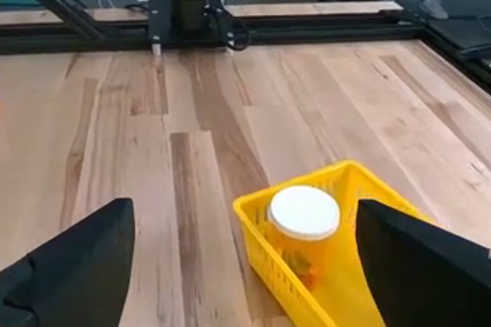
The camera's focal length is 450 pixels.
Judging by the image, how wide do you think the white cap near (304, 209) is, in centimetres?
about 4.5 centimetres
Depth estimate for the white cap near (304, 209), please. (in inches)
about 11.5 inches
